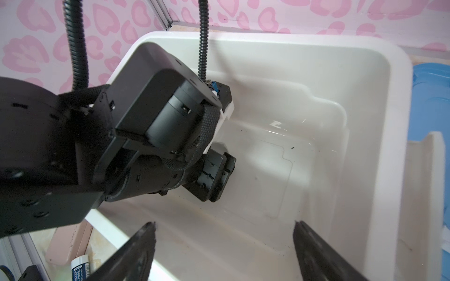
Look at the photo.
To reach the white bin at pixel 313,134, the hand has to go right.
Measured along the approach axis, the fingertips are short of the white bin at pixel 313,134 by 17 centimeters.
